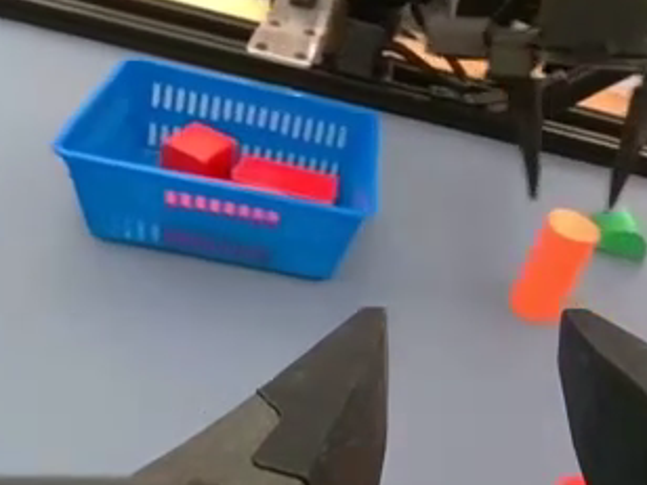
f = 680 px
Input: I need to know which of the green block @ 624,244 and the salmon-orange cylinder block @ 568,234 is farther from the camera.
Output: The green block lies farther out.
